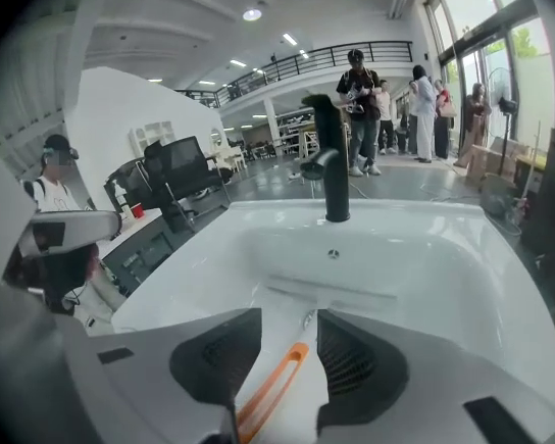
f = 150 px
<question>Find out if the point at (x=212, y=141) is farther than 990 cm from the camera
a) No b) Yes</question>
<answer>a</answer>
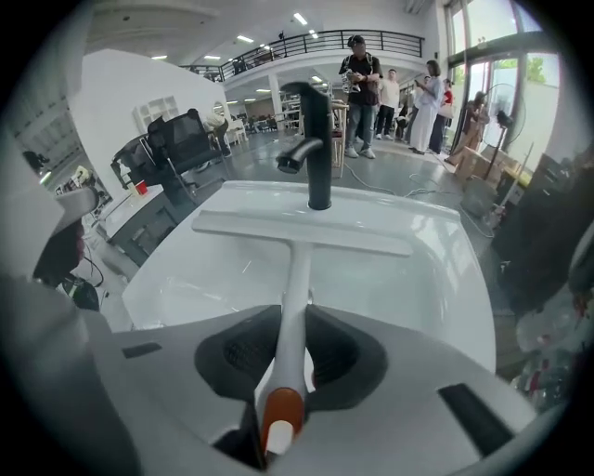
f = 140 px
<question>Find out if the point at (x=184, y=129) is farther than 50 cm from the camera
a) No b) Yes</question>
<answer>b</answer>
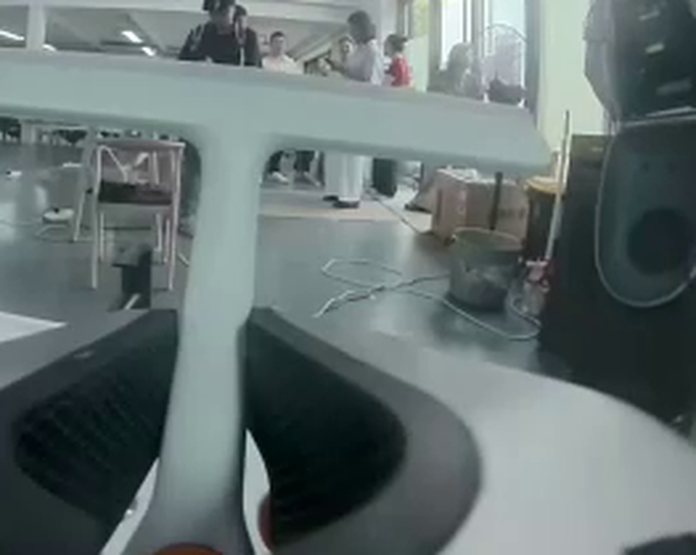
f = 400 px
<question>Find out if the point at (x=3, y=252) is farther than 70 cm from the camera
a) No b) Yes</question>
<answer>b</answer>
